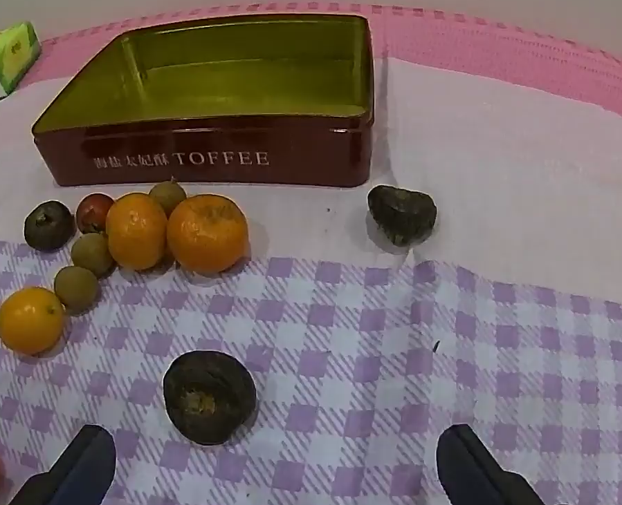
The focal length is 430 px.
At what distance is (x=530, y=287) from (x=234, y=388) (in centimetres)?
16.4

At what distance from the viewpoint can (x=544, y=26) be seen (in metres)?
0.434

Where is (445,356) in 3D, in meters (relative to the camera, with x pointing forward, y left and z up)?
(0.185, -0.062, -0.046)

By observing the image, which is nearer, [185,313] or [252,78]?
[185,313]

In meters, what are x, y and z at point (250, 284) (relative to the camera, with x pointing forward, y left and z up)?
(0.217, 0.031, -0.017)

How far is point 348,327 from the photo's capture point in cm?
20.0

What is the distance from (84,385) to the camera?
0.596 feet

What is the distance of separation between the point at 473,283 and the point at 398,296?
0.137ft

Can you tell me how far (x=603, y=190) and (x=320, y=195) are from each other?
0.216 meters

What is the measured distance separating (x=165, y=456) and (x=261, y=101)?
272 mm

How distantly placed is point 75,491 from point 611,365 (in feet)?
0.790

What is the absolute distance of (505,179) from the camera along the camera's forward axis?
266mm

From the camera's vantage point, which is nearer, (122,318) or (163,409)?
(163,409)

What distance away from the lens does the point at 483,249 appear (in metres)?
0.227

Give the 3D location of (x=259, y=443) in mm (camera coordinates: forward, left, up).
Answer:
(166, 21, -80)

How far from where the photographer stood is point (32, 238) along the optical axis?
23.0 centimetres

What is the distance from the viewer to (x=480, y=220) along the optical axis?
24.1 centimetres

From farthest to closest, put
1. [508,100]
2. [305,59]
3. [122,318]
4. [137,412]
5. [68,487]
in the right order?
[305,59] → [508,100] → [122,318] → [137,412] → [68,487]

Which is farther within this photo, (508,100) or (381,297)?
(508,100)

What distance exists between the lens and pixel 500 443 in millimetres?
161

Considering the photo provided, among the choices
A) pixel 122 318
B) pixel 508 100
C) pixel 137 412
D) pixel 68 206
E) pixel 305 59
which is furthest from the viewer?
pixel 305 59

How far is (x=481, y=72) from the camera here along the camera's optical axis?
0.367 meters

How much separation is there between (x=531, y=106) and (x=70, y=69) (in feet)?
1.644
